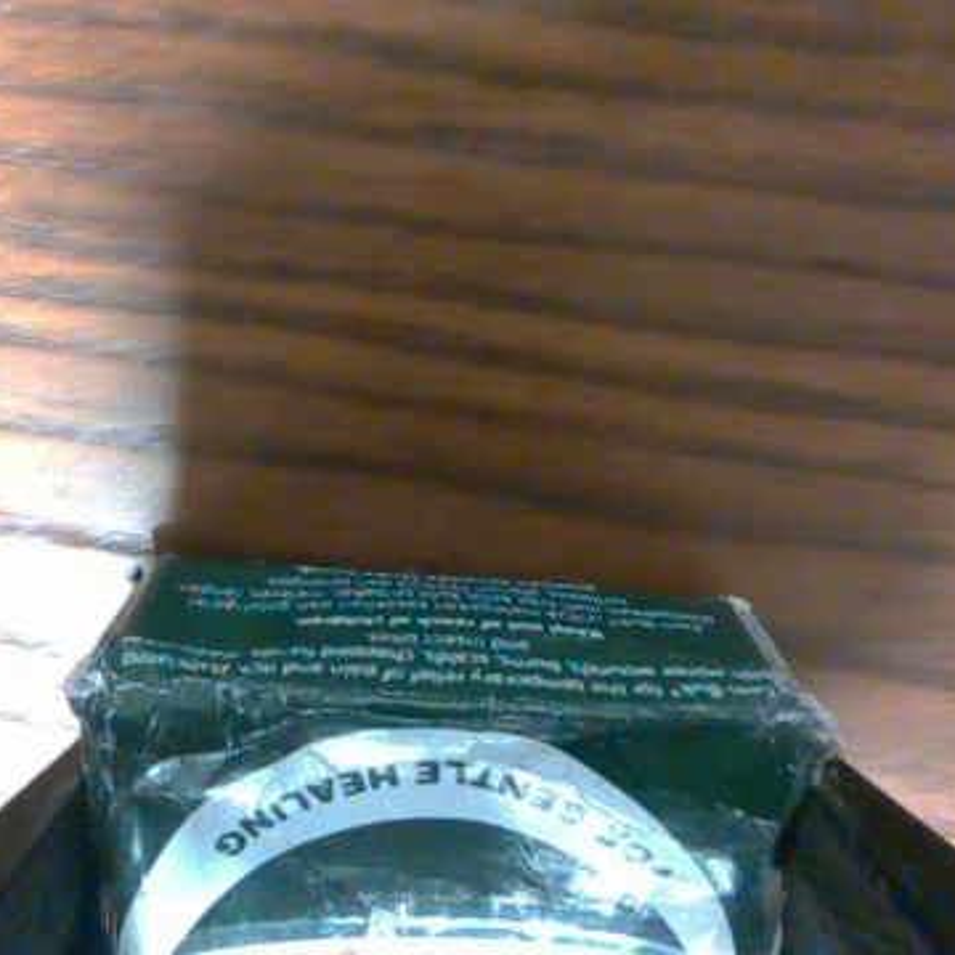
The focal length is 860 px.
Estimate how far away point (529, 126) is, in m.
0.078
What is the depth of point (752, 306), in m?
0.082
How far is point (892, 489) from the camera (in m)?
0.087
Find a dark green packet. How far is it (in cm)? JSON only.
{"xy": [423, 765], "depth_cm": 6.9}
